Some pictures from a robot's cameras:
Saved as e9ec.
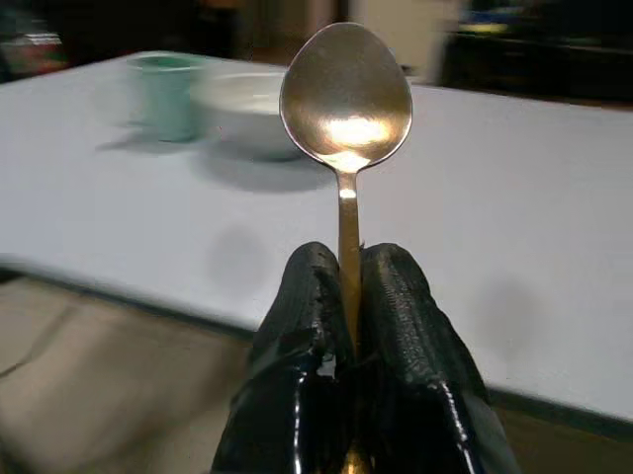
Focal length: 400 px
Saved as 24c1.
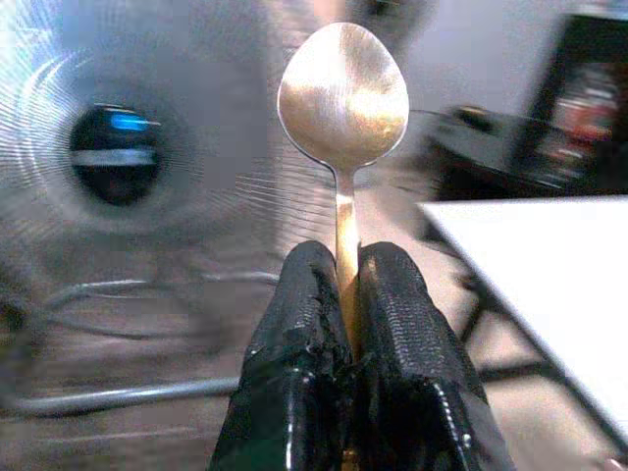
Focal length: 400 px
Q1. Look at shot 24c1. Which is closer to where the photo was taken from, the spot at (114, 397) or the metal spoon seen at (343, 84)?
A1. metal spoon seen at (343, 84)

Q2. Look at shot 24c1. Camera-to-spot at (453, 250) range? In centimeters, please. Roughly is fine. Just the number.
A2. 37

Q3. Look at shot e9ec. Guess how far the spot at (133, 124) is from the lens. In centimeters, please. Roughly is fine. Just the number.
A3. 47

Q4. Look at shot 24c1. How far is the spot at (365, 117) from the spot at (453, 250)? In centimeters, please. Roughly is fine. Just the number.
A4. 28

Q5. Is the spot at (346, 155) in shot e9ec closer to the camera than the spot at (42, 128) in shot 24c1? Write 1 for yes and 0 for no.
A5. 1

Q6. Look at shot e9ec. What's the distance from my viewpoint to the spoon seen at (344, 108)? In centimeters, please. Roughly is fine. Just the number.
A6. 13

